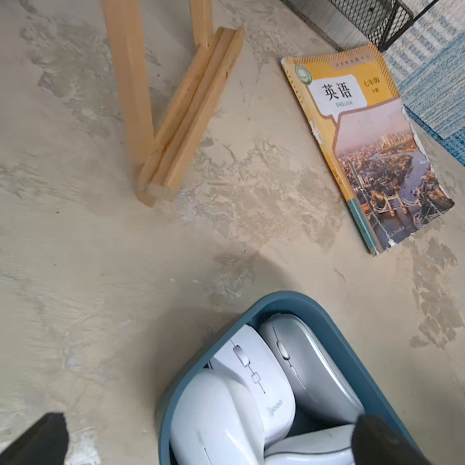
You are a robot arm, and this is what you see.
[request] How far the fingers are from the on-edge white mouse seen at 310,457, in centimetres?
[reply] 16.1
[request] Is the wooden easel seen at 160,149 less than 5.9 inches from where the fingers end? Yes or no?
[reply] No
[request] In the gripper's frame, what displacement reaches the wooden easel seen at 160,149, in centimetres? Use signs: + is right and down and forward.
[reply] (-4.2, -4.9, 18.8)
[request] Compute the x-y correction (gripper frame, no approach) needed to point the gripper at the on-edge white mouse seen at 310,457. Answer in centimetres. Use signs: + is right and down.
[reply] (6.9, 12.8)
